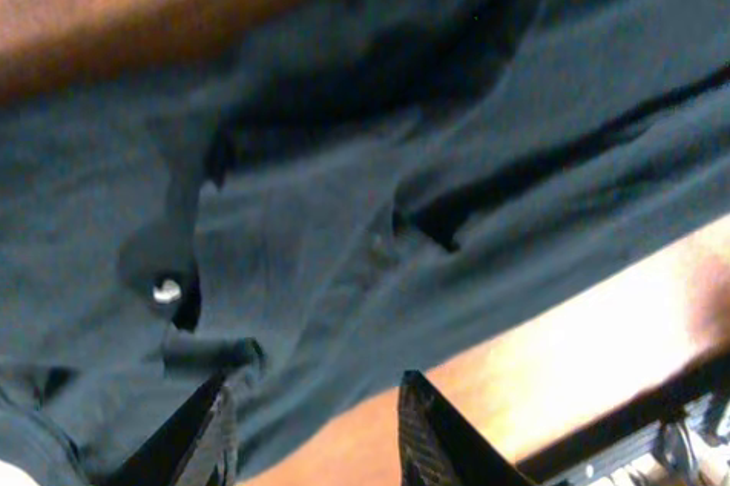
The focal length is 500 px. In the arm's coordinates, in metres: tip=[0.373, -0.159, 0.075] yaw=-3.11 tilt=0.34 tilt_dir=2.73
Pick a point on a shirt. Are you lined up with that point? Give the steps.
Shirt: pixel (335, 175)
Going straight down, the gripper lands at: (251, 220)
Error right in the image ≈ 0.026 m
Error up in the image ≈ 0.009 m
Image right, in the arm's axes = (cos(yaw), sin(yaw)) = (cos(-3.11), sin(-3.11)) = (-1.000, -0.032)
Image up, in the arm's axes = (-sin(yaw), cos(yaw)) = (0.032, -1.000)
Move = error right × image right + error up × image up = 0.026 × (-1.000, -0.032) + 0.009 × (0.032, -1.000) = (-0.026, -0.010) m
Target = tip + move = (0.373, -0.159) + (-0.026, -0.010) = (0.347, -0.169) m
Distance to move = √((-0.026)² + (-0.010)²) = 0.028 m
Lined up (within 0.02 m)? 0.028 ≥ 0.02, so no
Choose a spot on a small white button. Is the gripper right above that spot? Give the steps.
Small white button: pixel (167, 290)
Going straight down, the gripper lands at: (251, 220)
Error right in the image ≈ -0.028 m
Error up in the image ≈ -0.025 m
Image right, in the arm's axes = (cos(yaw), sin(yaw)) = (cos(-3.11), sin(-3.11)) = (-1.000, -0.032)
Image up, in the arm's axes = (-sin(yaw), cos(yaw)) = (0.032, -1.000)
Move = error right × image right + error up × image up = -0.028 × (-1.000, -0.032) + (-0.025) × (0.032, -1.000) = (0.027, 0.026) m
Target = tip + move = (0.373, -0.159) + (0.027, 0.026) = (0.400, -0.133) m
Distance to move = √(0.027² + 0.026²) = 0.037 m
Lined up (within 0.02 m)? 0.037 ≥ 0.02, so no
